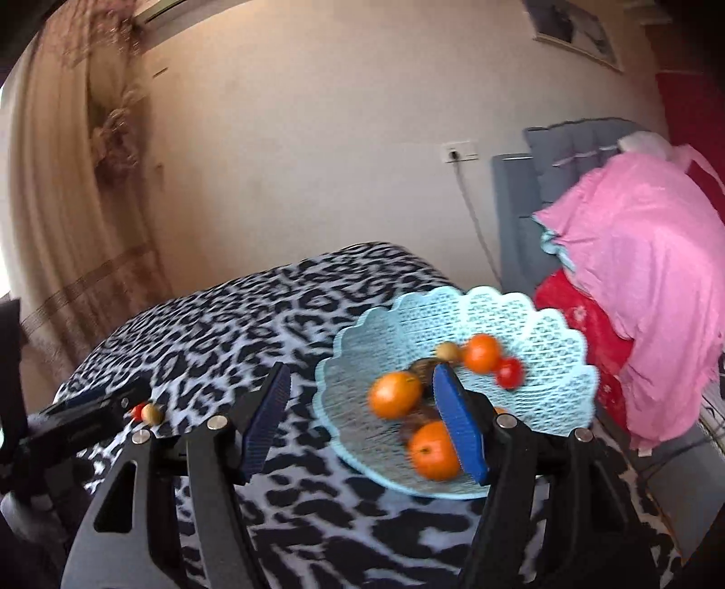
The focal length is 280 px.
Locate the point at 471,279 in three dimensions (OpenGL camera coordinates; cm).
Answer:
(58.0, 9.1, -135.2)

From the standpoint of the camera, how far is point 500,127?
3.492 feet

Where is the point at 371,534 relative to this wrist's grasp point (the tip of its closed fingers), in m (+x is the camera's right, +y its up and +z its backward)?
(0.007, -0.118, -0.004)

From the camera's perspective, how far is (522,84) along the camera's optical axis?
3.148 ft

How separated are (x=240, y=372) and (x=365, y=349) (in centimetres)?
16.8

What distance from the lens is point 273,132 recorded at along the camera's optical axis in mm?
1009

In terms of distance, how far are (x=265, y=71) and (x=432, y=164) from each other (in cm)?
88.0

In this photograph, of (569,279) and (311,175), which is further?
(311,175)

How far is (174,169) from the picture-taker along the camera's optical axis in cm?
100.0

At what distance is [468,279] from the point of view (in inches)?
53.05

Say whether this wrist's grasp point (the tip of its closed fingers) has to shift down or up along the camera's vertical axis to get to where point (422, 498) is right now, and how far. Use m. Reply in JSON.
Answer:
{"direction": "down", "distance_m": 0.100}

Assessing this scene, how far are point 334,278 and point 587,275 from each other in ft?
2.994

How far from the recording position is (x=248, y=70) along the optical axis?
0.864 metres

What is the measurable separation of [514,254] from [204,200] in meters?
1.474

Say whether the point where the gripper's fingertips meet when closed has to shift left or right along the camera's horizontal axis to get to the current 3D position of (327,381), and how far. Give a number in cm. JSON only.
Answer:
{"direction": "left", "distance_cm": 2.5}

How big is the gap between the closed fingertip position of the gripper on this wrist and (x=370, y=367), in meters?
0.126

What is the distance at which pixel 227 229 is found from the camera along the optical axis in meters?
1.152

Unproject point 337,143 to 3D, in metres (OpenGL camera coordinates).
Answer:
(-0.091, 0.658, -1.061)

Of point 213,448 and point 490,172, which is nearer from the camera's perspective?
point 213,448

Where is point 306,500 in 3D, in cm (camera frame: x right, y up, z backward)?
(-3.9, -15.1, -16.4)

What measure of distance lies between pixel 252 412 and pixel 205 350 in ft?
1.133

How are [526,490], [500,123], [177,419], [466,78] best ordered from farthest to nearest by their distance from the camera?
[500,123]
[466,78]
[177,419]
[526,490]

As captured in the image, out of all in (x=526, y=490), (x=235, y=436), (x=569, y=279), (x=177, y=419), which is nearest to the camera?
(x=526, y=490)

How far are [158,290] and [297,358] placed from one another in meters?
1.262

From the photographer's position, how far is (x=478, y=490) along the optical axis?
0.356 ft

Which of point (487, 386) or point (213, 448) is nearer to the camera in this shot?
point (213, 448)

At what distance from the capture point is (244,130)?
98.7 centimetres
